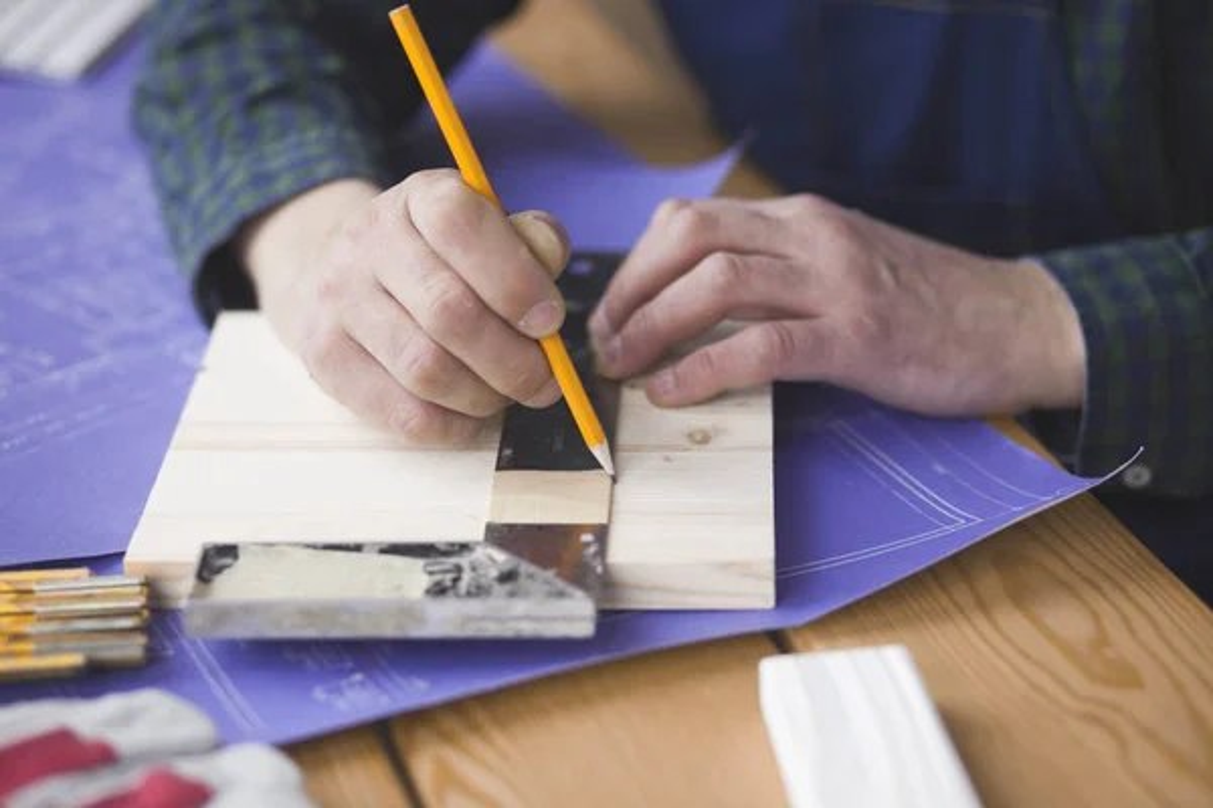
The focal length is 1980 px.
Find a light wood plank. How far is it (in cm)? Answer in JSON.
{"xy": [411, 493], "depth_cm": 71.6}
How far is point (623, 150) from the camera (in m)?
1.023
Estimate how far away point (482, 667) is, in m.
0.671
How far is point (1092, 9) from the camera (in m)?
0.912
